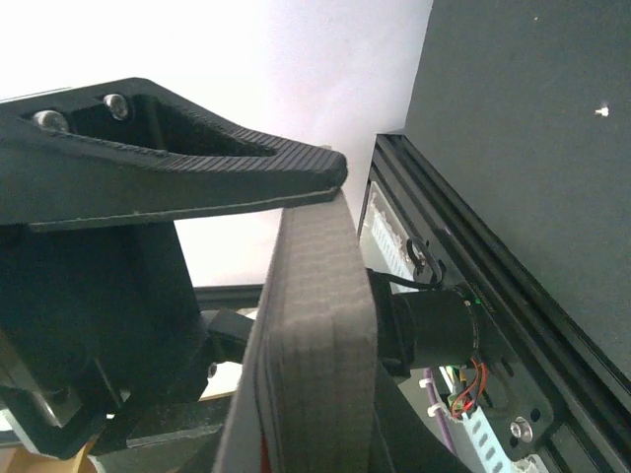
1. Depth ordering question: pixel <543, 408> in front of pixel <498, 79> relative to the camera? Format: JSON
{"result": true}
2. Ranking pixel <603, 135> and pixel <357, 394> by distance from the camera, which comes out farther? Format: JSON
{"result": "pixel <603, 135>"}
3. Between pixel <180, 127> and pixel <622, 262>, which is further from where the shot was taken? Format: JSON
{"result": "pixel <622, 262>"}
